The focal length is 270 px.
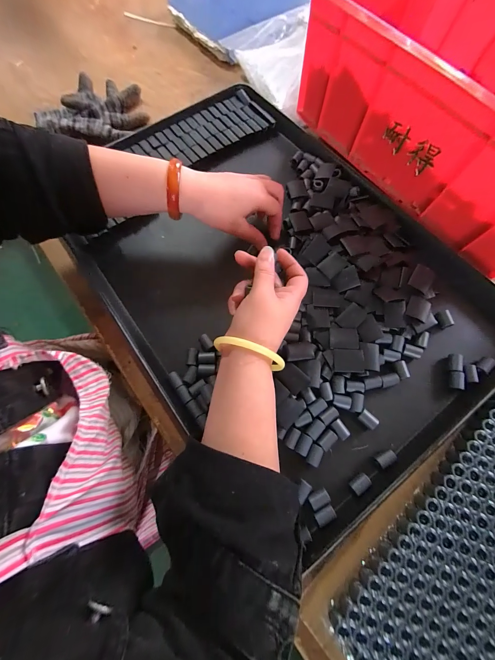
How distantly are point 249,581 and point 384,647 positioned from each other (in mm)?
148

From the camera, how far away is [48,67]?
1.903 ft

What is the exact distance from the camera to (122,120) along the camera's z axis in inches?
18.02

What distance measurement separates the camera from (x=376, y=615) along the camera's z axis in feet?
0.733

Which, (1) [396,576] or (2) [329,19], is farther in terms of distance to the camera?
(2) [329,19]

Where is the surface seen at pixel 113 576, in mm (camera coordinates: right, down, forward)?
(-97, 179, 195)

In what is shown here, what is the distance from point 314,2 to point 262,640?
59.1 cm

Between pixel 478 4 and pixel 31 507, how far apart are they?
79.5 centimetres

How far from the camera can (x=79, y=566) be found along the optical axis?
0.599 ft

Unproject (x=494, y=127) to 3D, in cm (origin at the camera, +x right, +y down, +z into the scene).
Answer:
(23.7, -19.4, 25.7)

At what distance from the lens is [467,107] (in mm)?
263

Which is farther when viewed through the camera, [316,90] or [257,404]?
[316,90]

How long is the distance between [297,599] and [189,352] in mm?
232

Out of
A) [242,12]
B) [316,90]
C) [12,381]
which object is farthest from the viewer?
[242,12]

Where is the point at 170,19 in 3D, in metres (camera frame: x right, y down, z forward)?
(-0.168, -0.677, 0.584)

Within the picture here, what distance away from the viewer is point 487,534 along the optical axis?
0.241 metres

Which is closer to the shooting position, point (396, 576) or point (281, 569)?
point (281, 569)

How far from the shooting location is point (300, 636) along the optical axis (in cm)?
25.0

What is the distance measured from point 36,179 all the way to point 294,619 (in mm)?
426

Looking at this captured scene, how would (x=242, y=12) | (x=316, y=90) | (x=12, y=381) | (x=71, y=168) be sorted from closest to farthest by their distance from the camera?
1. (x=12, y=381)
2. (x=71, y=168)
3. (x=316, y=90)
4. (x=242, y=12)

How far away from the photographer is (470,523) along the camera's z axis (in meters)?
0.245

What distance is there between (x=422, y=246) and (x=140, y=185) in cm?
35.2

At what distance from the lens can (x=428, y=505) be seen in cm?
25.1
